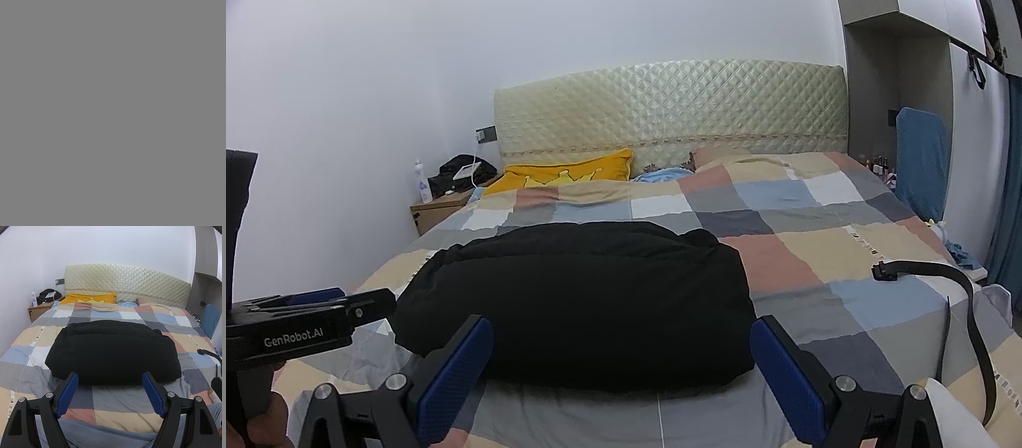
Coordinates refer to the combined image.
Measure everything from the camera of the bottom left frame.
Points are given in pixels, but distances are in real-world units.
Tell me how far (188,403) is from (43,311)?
4.752ft

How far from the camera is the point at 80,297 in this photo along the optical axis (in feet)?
3.763

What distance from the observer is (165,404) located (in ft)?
0.196

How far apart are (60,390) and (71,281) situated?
1455mm

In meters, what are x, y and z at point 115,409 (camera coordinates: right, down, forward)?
(0.016, 0.241, 0.292)

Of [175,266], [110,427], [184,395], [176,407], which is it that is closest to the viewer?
[176,407]

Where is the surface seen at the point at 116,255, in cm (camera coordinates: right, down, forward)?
(6.9, -106.2, 105.9)

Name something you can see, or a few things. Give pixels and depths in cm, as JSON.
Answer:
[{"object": "checked quilt", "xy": [26, 357], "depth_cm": 43.1}]

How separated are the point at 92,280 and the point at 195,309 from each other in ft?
5.327

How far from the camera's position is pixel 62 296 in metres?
1.420

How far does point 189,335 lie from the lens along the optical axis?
0.772 meters

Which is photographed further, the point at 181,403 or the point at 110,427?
the point at 110,427

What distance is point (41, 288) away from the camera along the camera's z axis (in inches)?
50.77

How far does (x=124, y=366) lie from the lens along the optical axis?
32.0 cm

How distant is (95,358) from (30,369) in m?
0.359

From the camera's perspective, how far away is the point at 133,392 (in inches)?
13.72

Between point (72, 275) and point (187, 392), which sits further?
point (72, 275)

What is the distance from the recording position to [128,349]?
13.31 inches
